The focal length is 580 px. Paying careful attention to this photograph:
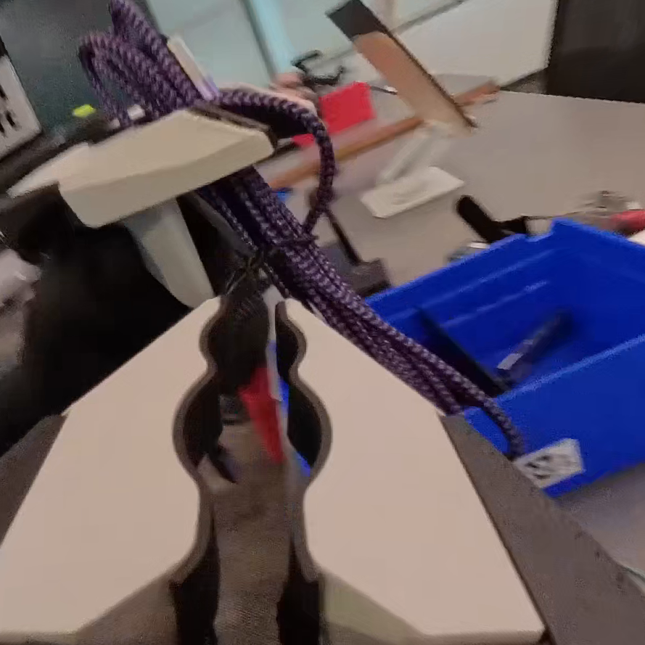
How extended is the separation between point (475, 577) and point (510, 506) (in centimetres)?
1.4

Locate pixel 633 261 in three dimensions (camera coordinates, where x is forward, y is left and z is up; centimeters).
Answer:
(46.6, -22.3, 4.1)

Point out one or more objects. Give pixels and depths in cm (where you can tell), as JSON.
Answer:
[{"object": "blue bin", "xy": [614, 357], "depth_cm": 36.0}, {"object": "thin black strap", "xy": [241, 293]}]

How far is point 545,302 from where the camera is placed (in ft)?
1.885

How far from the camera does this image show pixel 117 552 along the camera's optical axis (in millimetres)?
67

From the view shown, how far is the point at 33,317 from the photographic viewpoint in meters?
0.237

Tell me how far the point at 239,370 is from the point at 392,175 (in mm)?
1133

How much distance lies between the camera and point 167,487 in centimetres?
7.7

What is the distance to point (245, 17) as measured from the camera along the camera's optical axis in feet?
15.495

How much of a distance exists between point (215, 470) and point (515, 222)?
1.197 metres

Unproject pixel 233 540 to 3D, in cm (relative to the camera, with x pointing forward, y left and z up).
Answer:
(150.4, 24.7, -59.0)

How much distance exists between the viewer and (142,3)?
3.252m

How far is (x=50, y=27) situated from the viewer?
10.545 feet

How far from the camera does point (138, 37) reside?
0.152 meters
